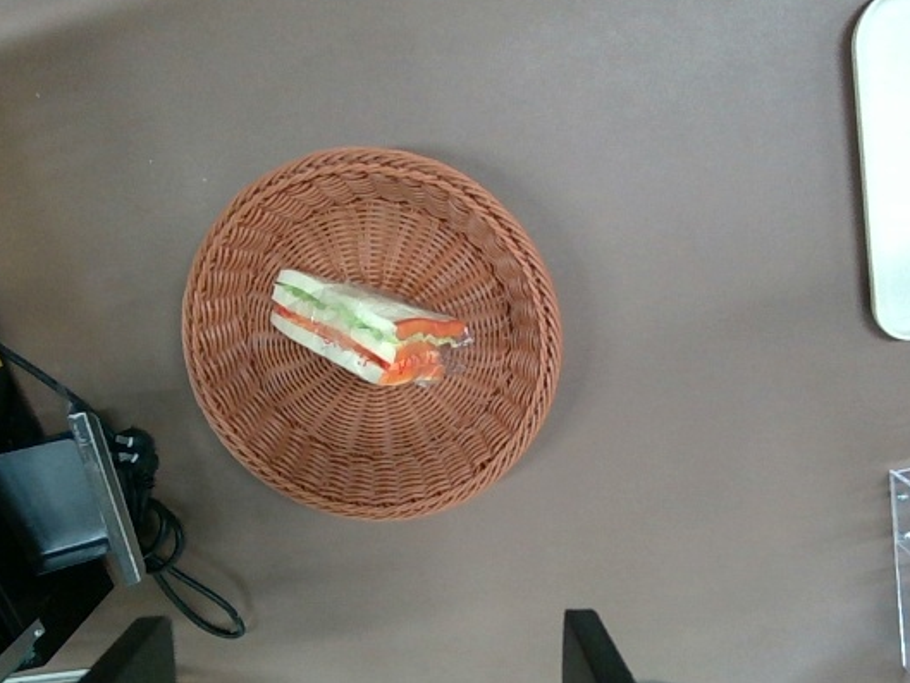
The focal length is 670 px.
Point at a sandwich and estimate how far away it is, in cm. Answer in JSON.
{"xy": [391, 343], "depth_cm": 43.6}
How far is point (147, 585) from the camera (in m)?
0.647
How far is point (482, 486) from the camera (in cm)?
54.9
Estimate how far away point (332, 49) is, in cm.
49.8
